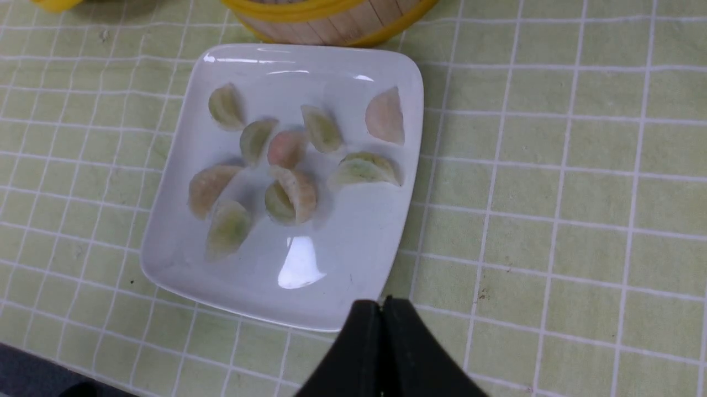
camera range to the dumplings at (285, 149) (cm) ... 42.7
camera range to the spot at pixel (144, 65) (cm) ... 52.8
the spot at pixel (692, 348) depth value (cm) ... 31.3
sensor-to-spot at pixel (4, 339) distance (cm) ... 51.2
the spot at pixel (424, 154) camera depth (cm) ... 40.1
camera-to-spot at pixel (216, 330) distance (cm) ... 43.2
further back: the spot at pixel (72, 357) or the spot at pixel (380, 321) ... spot at pixel (72, 357)
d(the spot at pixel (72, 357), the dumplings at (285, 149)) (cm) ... 29.0
